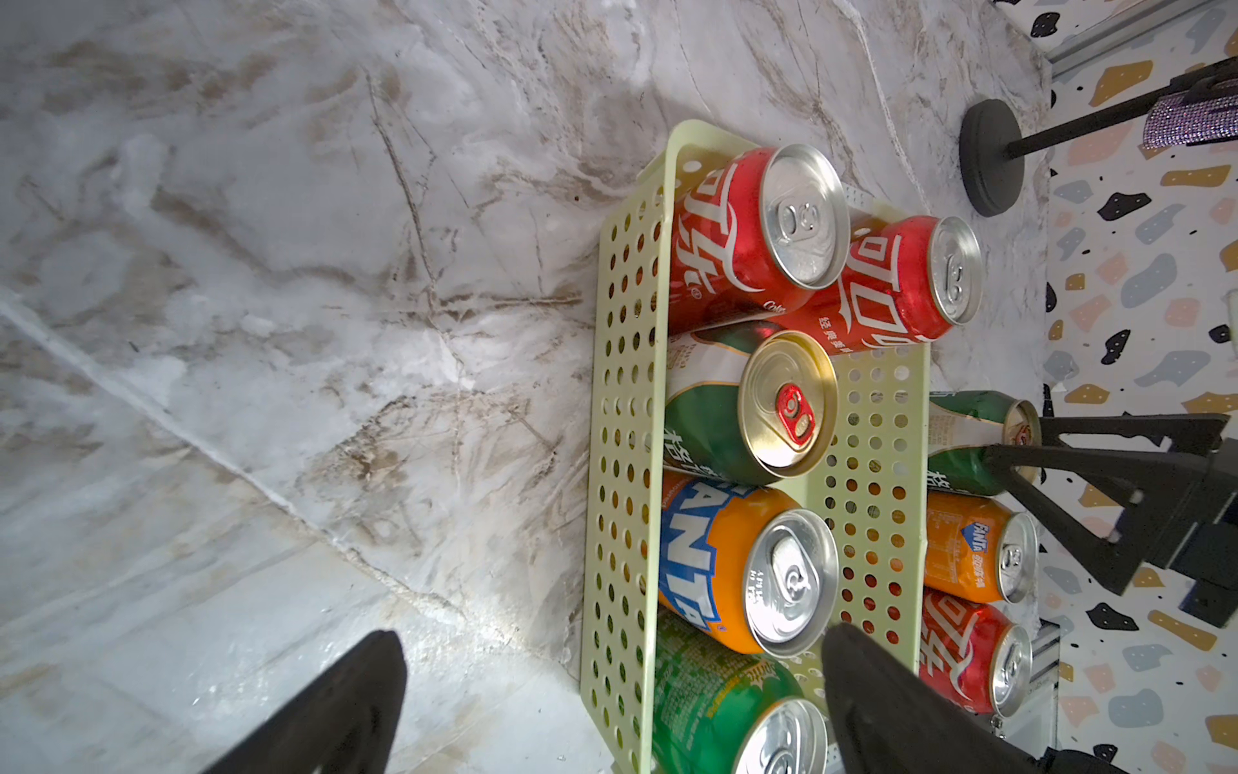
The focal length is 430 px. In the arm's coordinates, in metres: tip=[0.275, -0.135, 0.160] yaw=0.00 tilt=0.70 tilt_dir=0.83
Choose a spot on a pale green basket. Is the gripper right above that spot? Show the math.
Pale green basket: pixel (866, 487)
Where the gripper would land: (470, 515)
Error right in the image ≈ 0.253 m
Error up in the image ≈ 0.001 m
Image right, in the arm's axes = (cos(yaw), sin(yaw)) = (cos(0.00), sin(0.00)) = (1.000, 0.000)
Image up, in the arm's axes = (-sin(yaw), cos(yaw)) = (0.000, 1.000)
Move = error right * image right + error up * image up = 0.253 * (1.000, 0.000) + 0.001 * (0.000, 1.000) = (0.253, 0.001) m
Target = tip + move = (0.275, -0.135) + (0.253, 0.001) = (0.528, -0.134) m
Length of the move = sqrt(0.253^2 + 0.001^2) = 0.253 m
Lined up (within 0.02 m)? 0.253 >= 0.02, so no
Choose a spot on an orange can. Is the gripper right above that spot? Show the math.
Orange can: pixel (982, 538)
Where the gripper would land: (470, 515)
Error right in the image ≈ 0.283 m
Error up in the image ≈ -0.023 m
Image right, in the arm's axes = (cos(yaw), sin(yaw)) = (cos(0.00), sin(0.00)) = (1.000, 0.000)
Image up, in the arm's axes = (-sin(yaw), cos(yaw)) = (0.000, 1.000)
Move = error right * image right + error up * image up = 0.283 * (1.000, 0.000) + (-0.023) * (0.000, 1.000) = (0.283, -0.023) m
Target = tip + move = (0.275, -0.135) + (0.283, -0.023) = (0.558, -0.158) m
Length of the move = sqrt(0.283^2 + (-0.023)^2) = 0.284 m
Lined up (within 0.02 m)? 0.284 >= 0.02, so no
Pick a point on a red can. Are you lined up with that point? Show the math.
Red can: pixel (973, 649)
Where the gripper would land: (470, 515)
Error right in the image ≈ 0.282 m
Error up in the image ≈ -0.087 m
Image right, in the arm's axes = (cos(yaw), sin(yaw)) = (cos(0.00), sin(0.00)) = (1.000, 0.000)
Image up, in the arm's axes = (-sin(yaw), cos(yaw)) = (0.000, 1.000)
Move = error right * image right + error up * image up = 0.282 * (1.000, 0.000) + (-0.087) * (0.000, 1.000) = (0.282, -0.087) m
Target = tip + move = (0.275, -0.135) + (0.282, -0.087) = (0.557, -0.222) m
Length of the move = sqrt(0.282^2 + (-0.087)^2) = 0.295 m
Lined up (within 0.02 m)? 0.295 >= 0.02, so no
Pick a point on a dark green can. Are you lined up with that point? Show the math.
Dark green can: pixel (973, 417)
Where the gripper would land: (470, 515)
Error right in the image ≈ 0.285 m
Error up in the image ≈ 0.047 m
Image right, in the arm's axes = (cos(yaw), sin(yaw)) = (cos(0.00), sin(0.00)) = (1.000, 0.000)
Image up, in the arm's axes = (-sin(yaw), cos(yaw)) = (0.000, 1.000)
Move = error right * image right + error up * image up = 0.285 * (1.000, 0.000) + 0.047 * (0.000, 1.000) = (0.285, 0.047) m
Target = tip + move = (0.275, -0.135) + (0.285, 0.047) = (0.560, -0.088) m
Length of the move = sqrt(0.285^2 + 0.047^2) = 0.289 m
Lined up (within 0.02 m)? 0.289 >= 0.02, so no
